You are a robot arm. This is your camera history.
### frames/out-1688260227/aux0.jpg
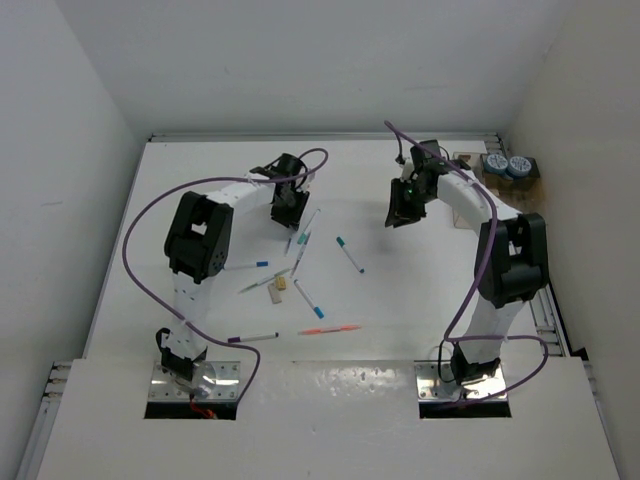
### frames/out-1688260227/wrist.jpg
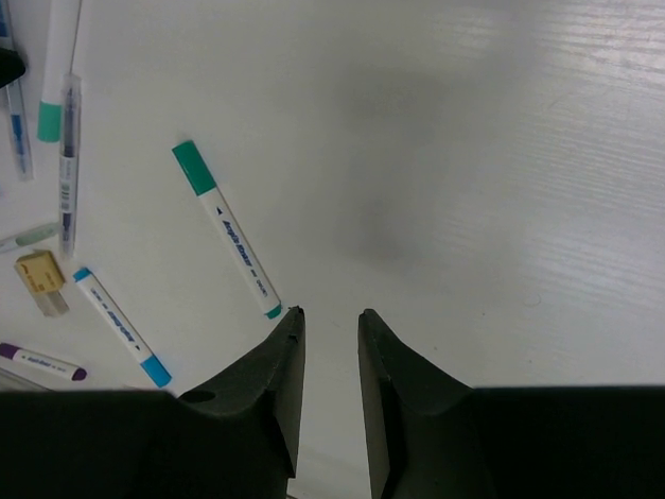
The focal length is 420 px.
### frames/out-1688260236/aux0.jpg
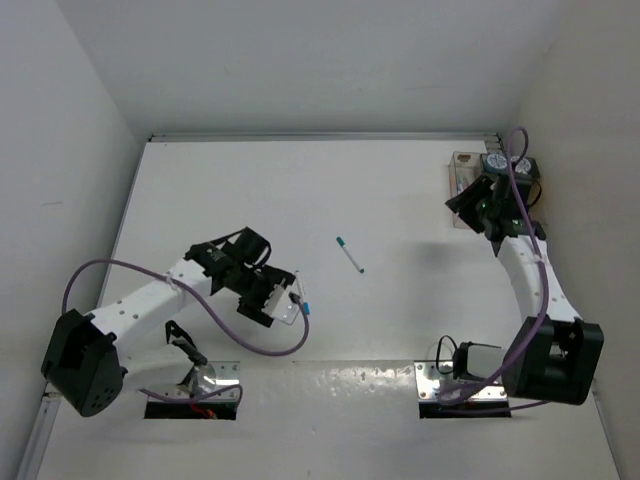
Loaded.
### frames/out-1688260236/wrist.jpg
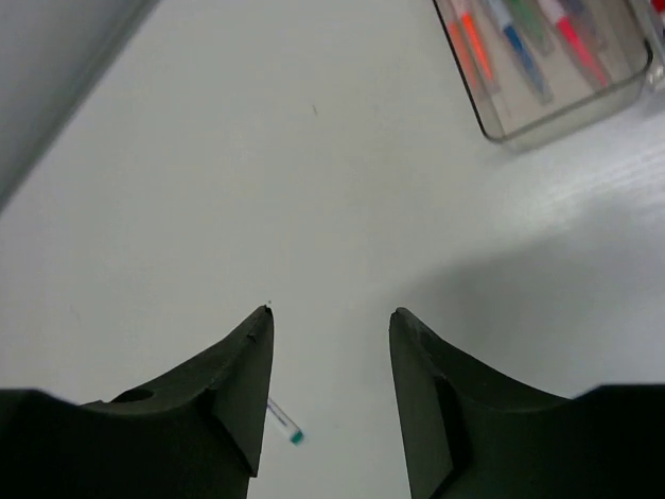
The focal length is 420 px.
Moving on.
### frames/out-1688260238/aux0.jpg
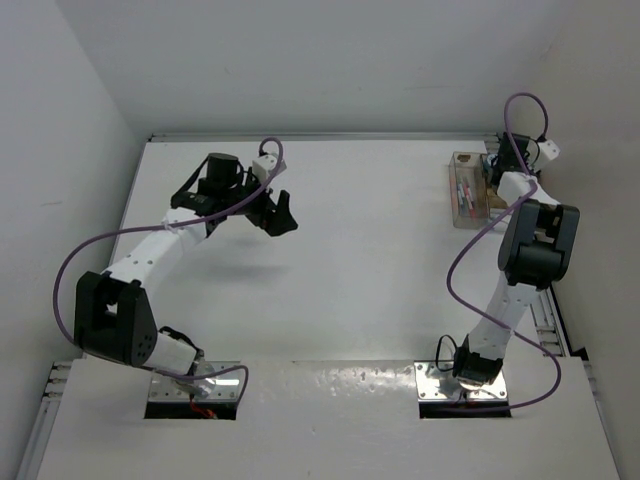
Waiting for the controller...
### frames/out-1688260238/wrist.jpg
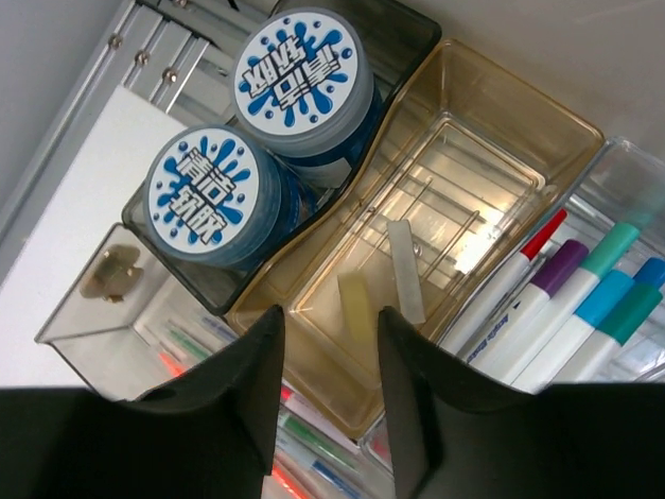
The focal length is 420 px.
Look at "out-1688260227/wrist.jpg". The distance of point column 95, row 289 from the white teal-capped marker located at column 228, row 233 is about 15.8 centimeters.
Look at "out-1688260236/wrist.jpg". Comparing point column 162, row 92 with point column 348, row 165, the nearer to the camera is point column 348, row 165.
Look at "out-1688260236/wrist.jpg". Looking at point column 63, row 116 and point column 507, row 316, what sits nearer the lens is point column 507, row 316.
